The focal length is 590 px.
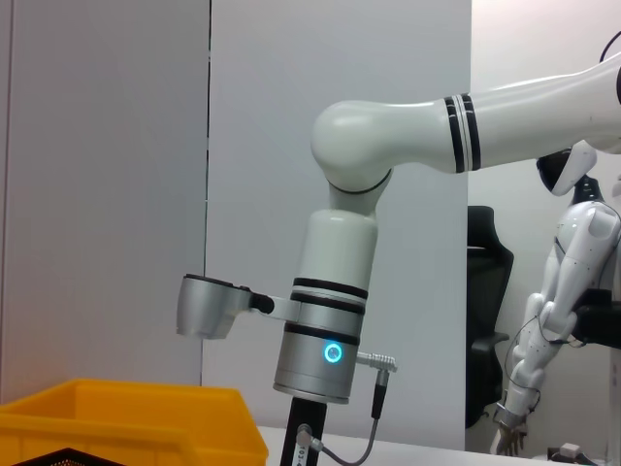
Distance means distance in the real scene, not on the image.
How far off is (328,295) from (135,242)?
1.231 ft

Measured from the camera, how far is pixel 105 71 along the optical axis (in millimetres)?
689

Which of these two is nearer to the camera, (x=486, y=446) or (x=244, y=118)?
(x=244, y=118)

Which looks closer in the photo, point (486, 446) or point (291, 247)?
point (291, 247)

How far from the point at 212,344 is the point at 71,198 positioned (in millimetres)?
375

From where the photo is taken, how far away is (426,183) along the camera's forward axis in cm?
85.8

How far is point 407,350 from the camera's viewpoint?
861mm

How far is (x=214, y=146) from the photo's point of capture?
0.935 metres

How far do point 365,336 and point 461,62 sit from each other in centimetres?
41.8

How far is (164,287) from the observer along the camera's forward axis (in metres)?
0.822

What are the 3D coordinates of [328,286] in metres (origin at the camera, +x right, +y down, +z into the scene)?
(0.019, 0.041, 0.463)

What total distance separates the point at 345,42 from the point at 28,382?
24.56 inches

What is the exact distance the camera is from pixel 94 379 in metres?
0.682

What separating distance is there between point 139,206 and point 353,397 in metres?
0.414

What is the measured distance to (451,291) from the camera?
2.781 feet

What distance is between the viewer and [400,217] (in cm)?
86.6

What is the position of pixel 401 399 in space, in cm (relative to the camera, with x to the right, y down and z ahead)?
(14.1, 23.9, 86.1)

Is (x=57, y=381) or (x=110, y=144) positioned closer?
(x=57, y=381)

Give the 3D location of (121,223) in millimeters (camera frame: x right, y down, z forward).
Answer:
(-222, -14, 724)

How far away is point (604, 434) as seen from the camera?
7.720 ft

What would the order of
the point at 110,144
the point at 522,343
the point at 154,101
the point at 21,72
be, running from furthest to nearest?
the point at 522,343, the point at 154,101, the point at 110,144, the point at 21,72

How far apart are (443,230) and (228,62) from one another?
0.423 meters

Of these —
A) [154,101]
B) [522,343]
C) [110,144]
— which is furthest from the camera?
[522,343]
